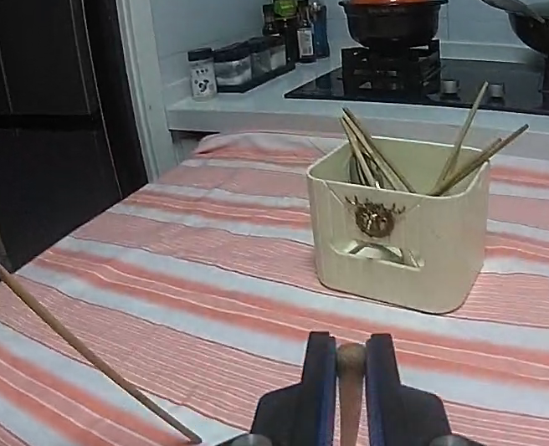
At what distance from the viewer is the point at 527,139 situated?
0.720 metres

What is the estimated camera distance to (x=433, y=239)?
438mm

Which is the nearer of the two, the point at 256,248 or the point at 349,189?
the point at 349,189

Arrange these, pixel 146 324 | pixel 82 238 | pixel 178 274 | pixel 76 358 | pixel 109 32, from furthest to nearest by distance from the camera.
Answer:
pixel 109 32
pixel 82 238
pixel 178 274
pixel 146 324
pixel 76 358

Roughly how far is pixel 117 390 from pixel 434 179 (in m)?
0.390

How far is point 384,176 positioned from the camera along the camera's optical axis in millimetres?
555

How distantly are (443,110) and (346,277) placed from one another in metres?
0.467

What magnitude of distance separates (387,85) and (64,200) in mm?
935

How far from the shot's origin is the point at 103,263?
0.643m

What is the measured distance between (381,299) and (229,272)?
181 mm

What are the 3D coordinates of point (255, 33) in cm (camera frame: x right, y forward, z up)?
(-6.1, 133.0, 51.2)

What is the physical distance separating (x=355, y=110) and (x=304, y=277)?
17.59 inches

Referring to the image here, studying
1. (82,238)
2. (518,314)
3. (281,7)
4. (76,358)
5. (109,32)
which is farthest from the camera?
(281,7)

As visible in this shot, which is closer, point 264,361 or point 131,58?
point 264,361

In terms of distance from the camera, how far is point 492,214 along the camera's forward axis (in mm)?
613

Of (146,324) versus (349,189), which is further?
(146,324)

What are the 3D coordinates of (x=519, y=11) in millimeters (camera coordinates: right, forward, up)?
(403, 742, 359)

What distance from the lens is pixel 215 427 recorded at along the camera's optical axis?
1.278ft

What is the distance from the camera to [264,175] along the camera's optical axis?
822 millimetres

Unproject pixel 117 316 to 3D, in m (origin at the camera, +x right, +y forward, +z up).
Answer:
(-0.173, 0.540, -0.102)

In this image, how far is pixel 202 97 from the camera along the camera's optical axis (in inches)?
43.49

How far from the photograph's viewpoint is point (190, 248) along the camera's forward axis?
0.648 meters

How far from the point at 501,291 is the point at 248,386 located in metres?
0.265
